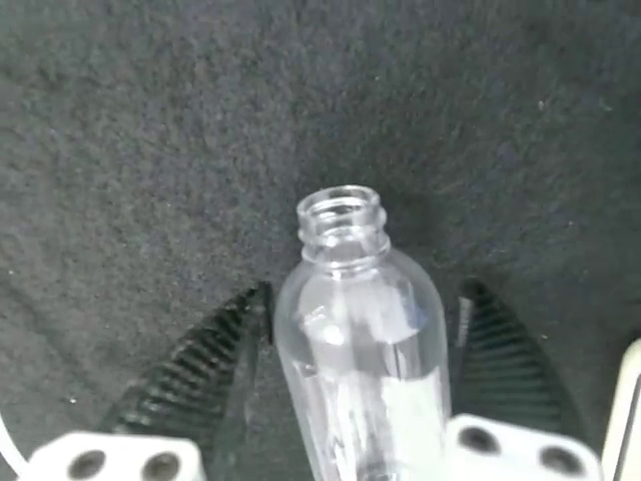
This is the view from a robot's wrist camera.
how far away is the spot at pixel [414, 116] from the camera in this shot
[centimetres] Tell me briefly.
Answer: 10.4 cm from the camera.
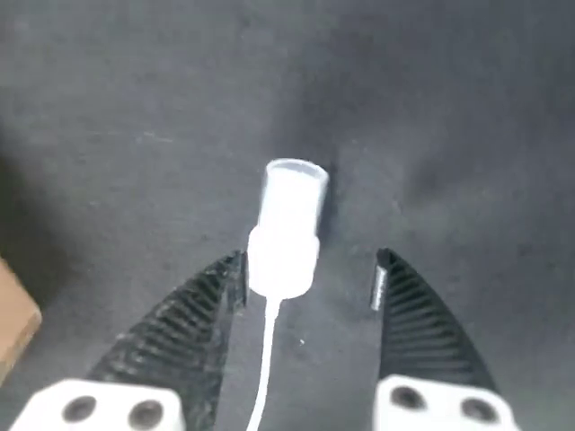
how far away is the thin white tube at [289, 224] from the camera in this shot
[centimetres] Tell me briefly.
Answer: 11.5 cm from the camera.
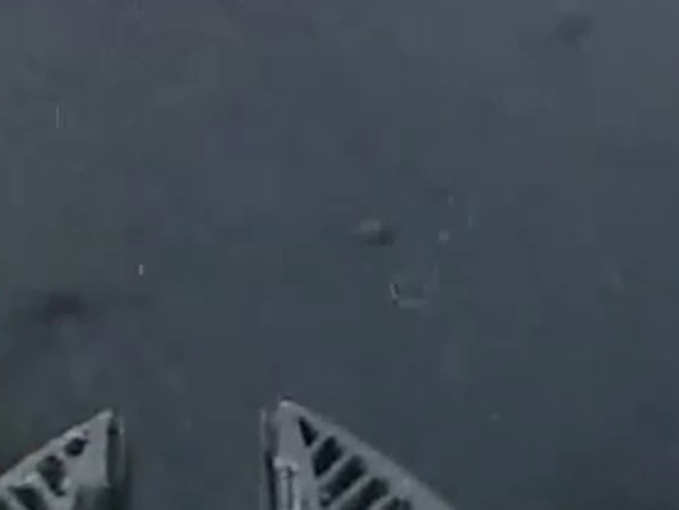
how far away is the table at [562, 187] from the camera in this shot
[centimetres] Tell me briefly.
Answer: 30.2 cm from the camera.
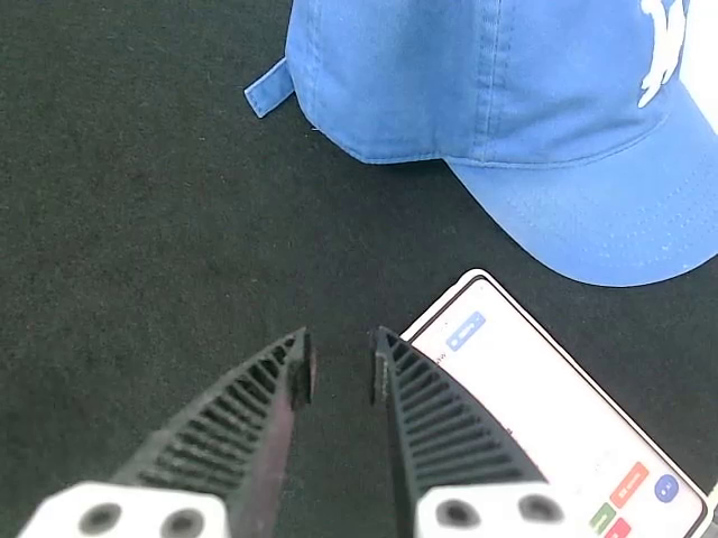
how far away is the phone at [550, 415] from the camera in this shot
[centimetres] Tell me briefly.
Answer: 24.3 cm from the camera.
